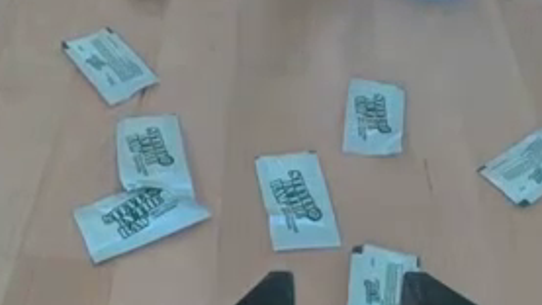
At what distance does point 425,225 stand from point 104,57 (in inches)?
8.56

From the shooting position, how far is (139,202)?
1.063 feet

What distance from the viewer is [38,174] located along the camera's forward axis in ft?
1.104

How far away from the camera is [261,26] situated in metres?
0.434

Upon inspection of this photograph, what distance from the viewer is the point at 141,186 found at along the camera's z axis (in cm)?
32.9

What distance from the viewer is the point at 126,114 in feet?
1.212

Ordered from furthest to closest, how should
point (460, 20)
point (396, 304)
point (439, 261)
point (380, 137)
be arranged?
1. point (460, 20)
2. point (380, 137)
3. point (439, 261)
4. point (396, 304)

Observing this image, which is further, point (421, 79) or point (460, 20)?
point (460, 20)

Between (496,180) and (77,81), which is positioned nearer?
(496,180)

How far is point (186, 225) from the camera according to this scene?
0.317 m

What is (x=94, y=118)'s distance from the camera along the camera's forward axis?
36.6 centimetres

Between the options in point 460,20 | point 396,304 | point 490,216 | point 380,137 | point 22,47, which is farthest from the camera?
point 460,20

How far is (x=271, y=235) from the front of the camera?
0.320 metres

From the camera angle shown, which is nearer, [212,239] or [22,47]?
[212,239]

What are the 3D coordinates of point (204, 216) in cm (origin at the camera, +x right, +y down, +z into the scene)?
(-3.3, 3.2, 32.2)

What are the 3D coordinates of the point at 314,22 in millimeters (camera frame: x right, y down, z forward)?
(29, -87, 442)

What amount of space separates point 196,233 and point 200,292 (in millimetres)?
34

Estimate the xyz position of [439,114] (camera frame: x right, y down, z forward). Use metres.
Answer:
(0.102, -0.023, 0.389)

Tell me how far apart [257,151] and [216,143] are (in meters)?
0.023

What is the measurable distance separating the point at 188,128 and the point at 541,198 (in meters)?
0.201

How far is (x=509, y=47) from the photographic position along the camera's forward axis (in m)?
0.440

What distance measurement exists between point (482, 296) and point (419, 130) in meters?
0.113

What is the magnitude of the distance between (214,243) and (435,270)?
11.1 cm
